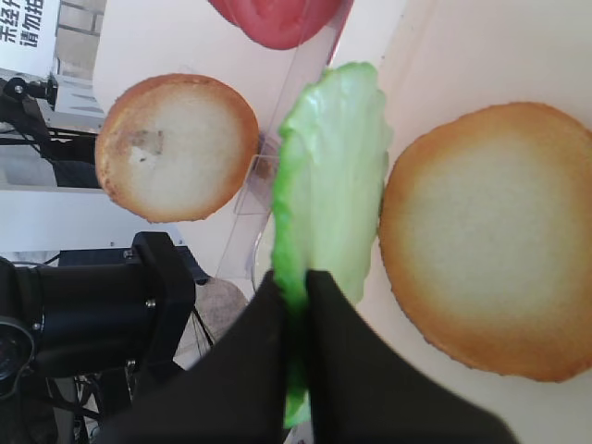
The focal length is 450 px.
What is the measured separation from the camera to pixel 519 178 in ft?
0.51

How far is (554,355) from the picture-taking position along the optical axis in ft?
0.47

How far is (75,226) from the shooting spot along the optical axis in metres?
0.93

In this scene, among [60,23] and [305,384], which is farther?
[60,23]

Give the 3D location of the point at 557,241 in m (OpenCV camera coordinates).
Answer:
(0.082, 0.011, 0.145)

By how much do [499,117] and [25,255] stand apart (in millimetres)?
955

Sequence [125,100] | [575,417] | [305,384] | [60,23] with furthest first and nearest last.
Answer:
[60,23], [125,100], [575,417], [305,384]

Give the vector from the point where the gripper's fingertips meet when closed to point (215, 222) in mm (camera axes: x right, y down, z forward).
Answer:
(-64, -14, 227)

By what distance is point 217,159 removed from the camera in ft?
0.92

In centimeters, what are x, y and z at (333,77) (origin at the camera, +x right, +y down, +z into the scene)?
(1.0, -3.8, 13.2)

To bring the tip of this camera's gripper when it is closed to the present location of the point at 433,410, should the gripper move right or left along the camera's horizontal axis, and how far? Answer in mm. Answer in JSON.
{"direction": "right", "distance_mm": 18}

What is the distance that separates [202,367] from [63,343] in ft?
1.16

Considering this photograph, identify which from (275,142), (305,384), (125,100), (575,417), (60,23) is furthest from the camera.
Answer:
(60,23)

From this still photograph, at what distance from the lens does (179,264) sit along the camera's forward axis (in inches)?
16.59

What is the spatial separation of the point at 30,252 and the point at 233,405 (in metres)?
0.98

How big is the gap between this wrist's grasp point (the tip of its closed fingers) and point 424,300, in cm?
7.9

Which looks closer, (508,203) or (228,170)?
(508,203)

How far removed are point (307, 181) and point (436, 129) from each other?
8.0cm

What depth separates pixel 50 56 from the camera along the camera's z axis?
8.574 feet

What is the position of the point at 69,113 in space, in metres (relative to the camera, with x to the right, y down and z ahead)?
(-0.578, -0.239, 1.151)

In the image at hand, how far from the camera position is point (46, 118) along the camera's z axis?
113.6 centimetres

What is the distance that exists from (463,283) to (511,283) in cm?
1.8

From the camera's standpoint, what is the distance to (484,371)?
16.6 centimetres

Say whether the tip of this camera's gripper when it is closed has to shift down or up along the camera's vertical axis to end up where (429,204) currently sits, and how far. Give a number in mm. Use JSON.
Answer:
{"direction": "up", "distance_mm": 26}

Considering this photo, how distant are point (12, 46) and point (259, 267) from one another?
282.5cm

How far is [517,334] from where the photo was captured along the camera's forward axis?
6.06 inches

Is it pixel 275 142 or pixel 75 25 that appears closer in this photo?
pixel 275 142
